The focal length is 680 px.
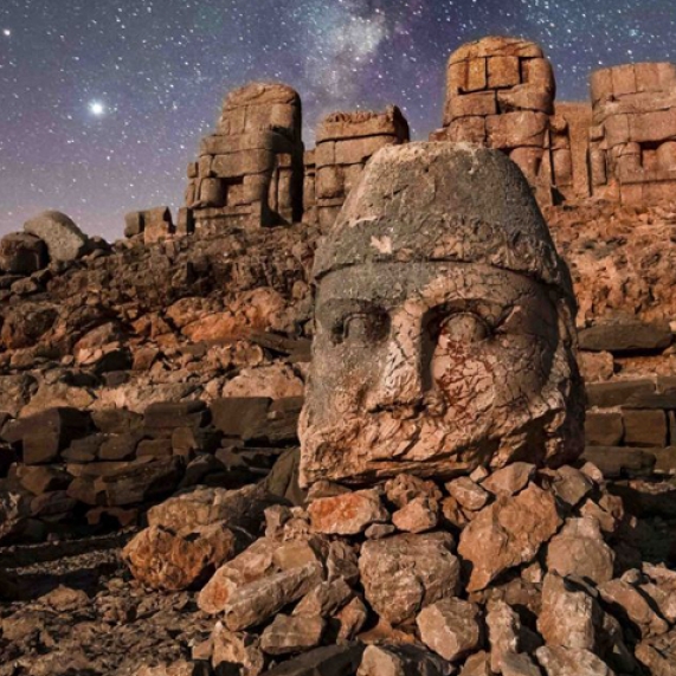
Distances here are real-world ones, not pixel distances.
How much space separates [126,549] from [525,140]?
37.9ft

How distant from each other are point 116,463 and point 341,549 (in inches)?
258

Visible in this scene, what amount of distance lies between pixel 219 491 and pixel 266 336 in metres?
6.25

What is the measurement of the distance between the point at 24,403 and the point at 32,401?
122 mm

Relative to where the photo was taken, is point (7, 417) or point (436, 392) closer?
point (436, 392)

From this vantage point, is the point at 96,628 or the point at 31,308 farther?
the point at 31,308

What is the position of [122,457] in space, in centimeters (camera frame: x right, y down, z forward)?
(-267, 147, 928)

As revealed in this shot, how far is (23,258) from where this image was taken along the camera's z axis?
48.3 feet

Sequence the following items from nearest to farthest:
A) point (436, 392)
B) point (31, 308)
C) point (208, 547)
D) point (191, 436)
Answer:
point (436, 392) → point (208, 547) → point (191, 436) → point (31, 308)

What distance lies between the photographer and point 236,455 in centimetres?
888

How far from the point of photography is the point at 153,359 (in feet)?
37.4

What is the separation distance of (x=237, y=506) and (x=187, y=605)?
0.98m

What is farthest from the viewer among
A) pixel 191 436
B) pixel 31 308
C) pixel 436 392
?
pixel 31 308

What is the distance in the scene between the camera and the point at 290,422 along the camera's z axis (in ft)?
29.6

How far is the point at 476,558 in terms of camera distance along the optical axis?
10.5 ft

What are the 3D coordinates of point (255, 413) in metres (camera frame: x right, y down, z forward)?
(-1.04, 0.96, 9.26)

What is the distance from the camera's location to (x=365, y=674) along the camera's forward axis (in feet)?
8.76

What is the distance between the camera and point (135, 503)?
7581 mm

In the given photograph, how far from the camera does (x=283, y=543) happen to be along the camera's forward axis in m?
3.43

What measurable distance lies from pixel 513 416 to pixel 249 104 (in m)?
14.4

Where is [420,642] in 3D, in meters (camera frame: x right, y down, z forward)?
(0.35, 1.24, 2.92)

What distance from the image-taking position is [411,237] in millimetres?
3504
